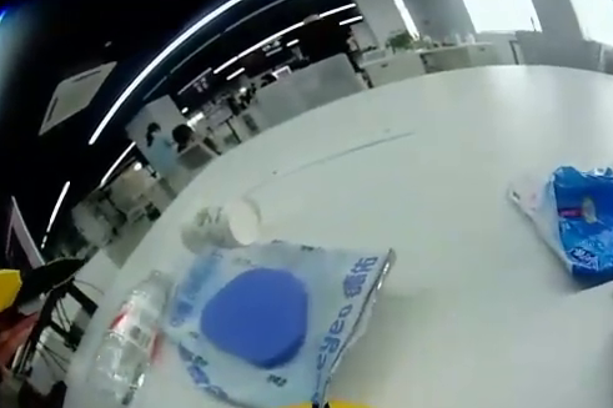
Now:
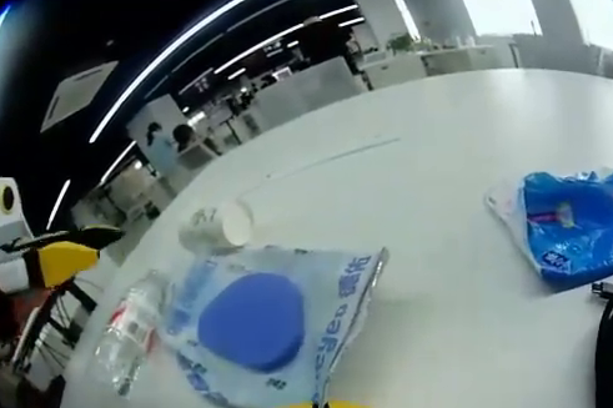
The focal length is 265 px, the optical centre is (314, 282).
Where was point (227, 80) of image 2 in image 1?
[226, 80]
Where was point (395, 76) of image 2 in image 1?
[394, 74]
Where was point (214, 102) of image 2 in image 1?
[213, 102]
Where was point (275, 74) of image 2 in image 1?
[274, 73]
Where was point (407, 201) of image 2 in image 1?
[424, 196]
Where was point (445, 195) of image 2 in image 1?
[462, 190]
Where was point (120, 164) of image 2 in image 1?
[120, 165]
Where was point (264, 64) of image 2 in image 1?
[262, 63]
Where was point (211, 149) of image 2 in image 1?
[211, 148]
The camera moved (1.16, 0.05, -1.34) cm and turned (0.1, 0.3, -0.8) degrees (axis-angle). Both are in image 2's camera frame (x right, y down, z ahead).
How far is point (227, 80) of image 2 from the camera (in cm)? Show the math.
Same point in image 1: (226, 80)
Lens distortion: too large to triangulate
Depth by eye ≈ 252.8 cm
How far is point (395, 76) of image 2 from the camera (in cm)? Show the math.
Same point in image 1: (394, 74)
Lens distortion: too large to triangulate
Depth by eye ≈ 214.7 cm
